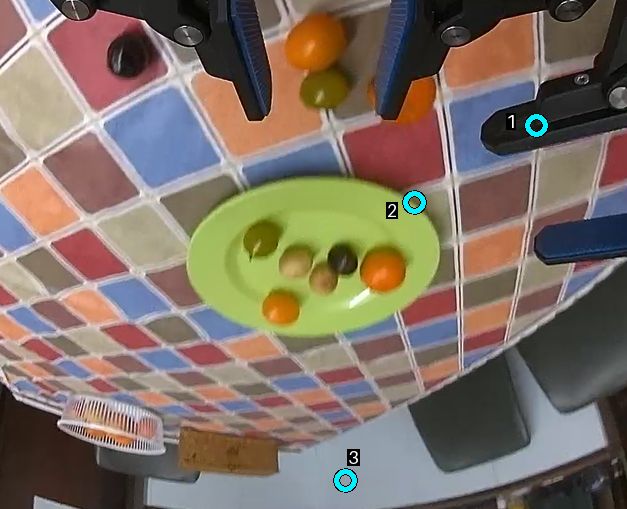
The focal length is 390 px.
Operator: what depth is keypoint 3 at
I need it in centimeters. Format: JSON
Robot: {"estimate_cm": 162.0}
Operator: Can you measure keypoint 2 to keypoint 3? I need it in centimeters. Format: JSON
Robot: {"estimate_cm": 172.8}
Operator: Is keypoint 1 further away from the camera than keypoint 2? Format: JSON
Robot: {"estimate": false}
